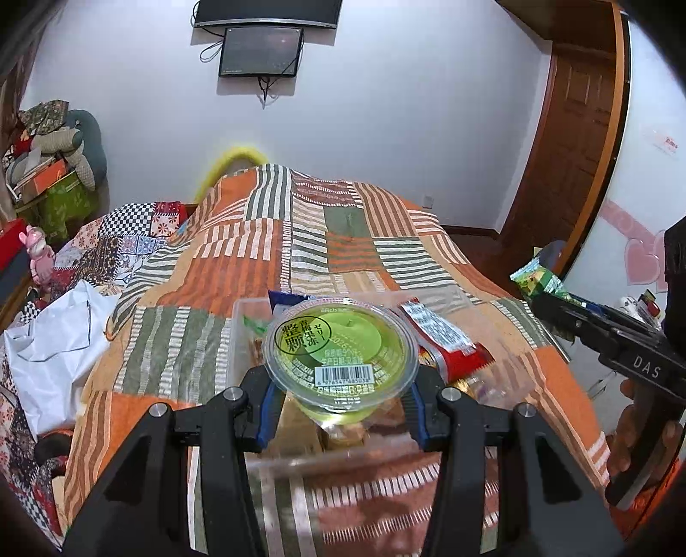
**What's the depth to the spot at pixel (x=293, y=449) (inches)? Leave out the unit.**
5.4

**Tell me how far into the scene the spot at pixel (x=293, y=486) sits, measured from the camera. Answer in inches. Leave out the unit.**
6.3

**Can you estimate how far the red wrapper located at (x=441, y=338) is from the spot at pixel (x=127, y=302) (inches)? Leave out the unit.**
16.2

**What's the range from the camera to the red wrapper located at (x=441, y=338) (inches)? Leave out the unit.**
8.1

